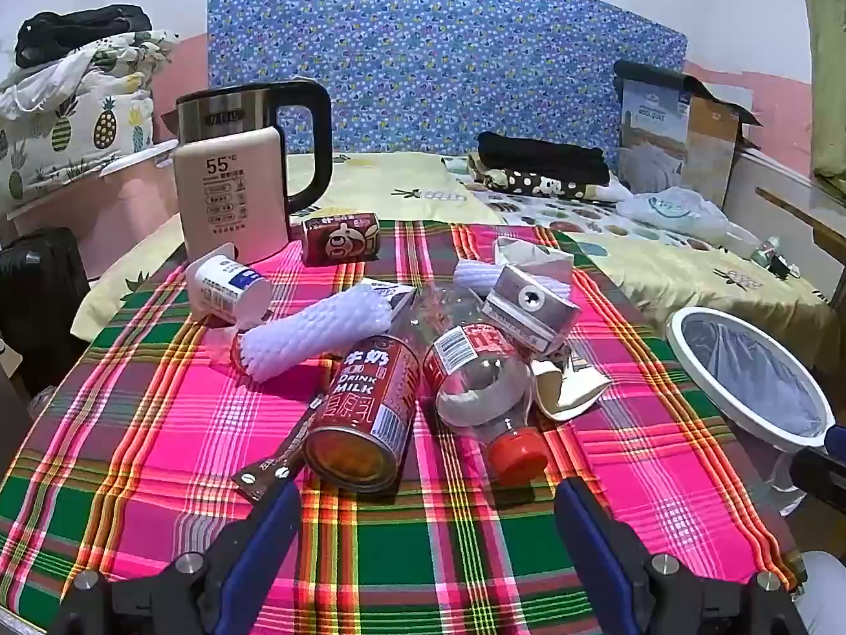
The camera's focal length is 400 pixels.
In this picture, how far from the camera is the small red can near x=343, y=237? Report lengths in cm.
40.9 cm or so.
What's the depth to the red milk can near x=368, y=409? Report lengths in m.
Close to 0.193 m.
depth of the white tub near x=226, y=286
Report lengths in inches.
Roughly 11.5 in from the viewpoint.
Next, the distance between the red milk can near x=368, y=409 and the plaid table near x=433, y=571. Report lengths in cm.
My estimate is 8.6 cm.
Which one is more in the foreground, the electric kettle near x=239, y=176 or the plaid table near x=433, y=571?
The plaid table, by the look of it.
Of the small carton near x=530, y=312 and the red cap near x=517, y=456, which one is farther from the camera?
The farther one is the small carton.
